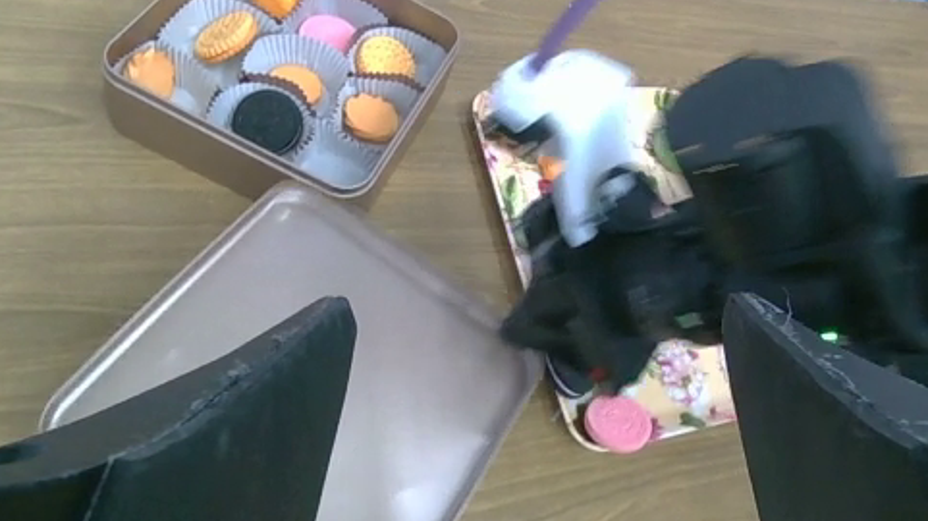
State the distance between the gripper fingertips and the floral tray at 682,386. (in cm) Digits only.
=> 42.3
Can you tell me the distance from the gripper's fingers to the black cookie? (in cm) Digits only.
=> 41.8
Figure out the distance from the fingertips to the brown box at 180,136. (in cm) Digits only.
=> 40.5
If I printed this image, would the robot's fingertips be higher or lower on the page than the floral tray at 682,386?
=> higher
